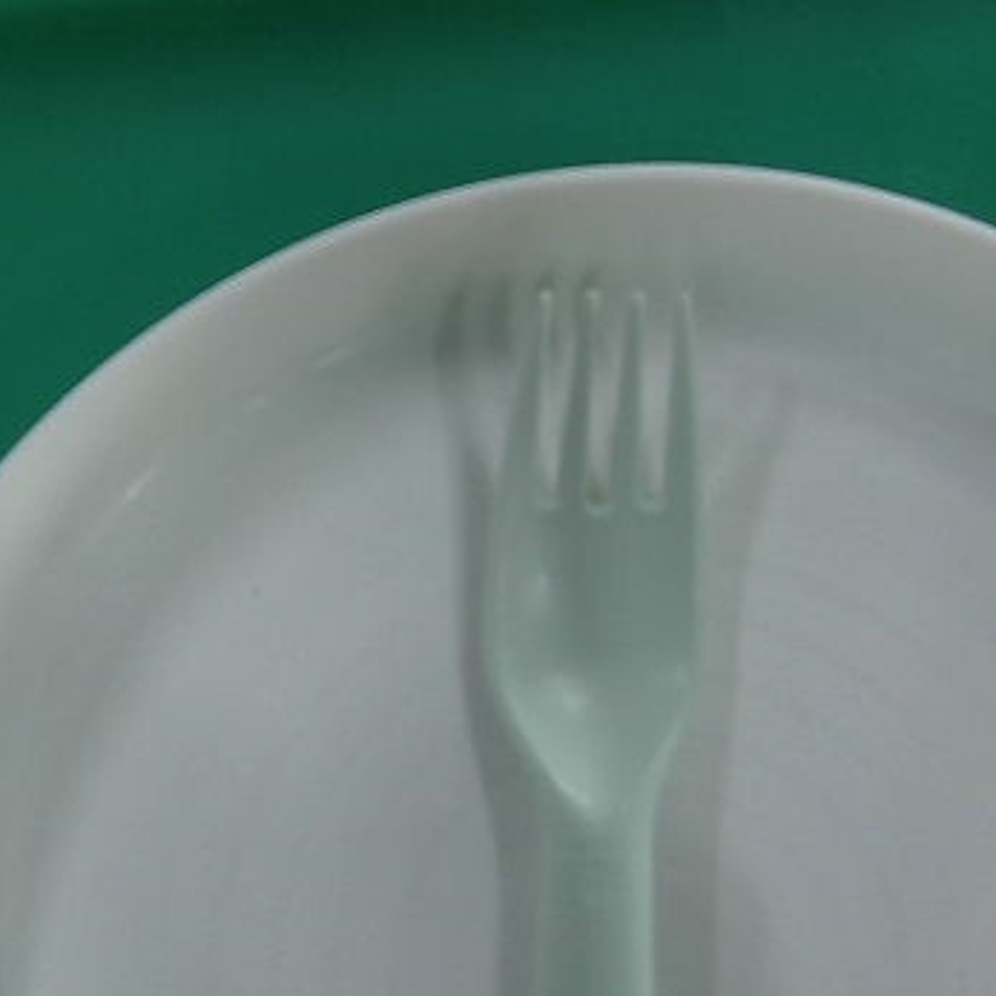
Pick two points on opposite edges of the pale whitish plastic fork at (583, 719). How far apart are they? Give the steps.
Physical size ≈ 2.1 cm
Edges: (505, 718), (685, 721)
Apparent size = √((685 - 505)² + (721 - 718)²) = 180 px
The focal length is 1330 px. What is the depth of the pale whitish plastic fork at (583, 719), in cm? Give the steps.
Depth = focal length × physical size / apparent size = 1330 × 2.1 / 180 = 15.5 cm
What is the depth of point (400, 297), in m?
0.15
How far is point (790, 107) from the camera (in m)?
0.16
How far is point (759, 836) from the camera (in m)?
0.15
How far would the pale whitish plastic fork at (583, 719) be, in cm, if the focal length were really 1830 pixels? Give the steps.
Depth = focal length × physical size / apparent size = 1830 × 2.1 / 180 = 21.4 cm
